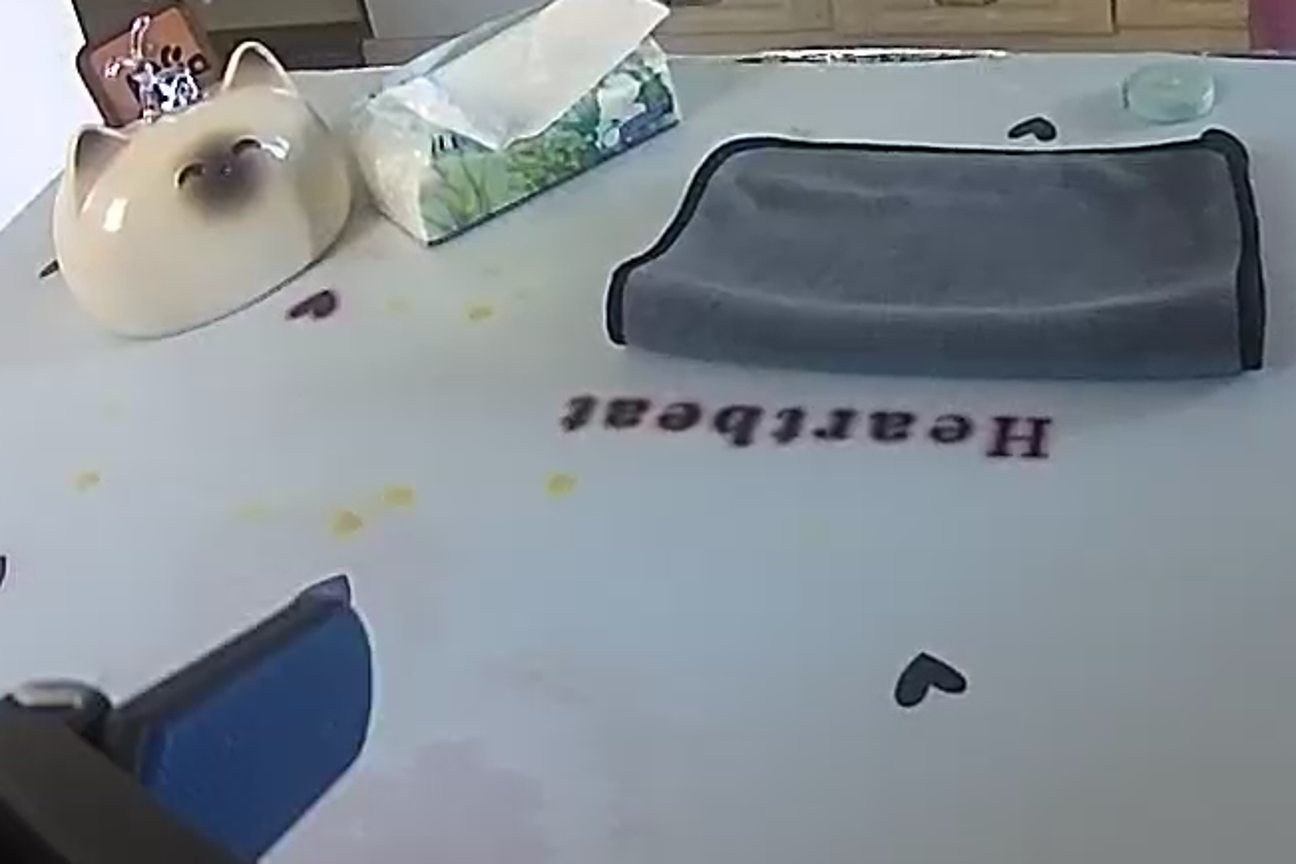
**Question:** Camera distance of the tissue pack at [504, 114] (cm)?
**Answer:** 80.0 cm

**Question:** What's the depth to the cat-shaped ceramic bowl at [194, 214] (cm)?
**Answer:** 72.9 cm

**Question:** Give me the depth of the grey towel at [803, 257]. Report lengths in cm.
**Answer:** 72.7 cm

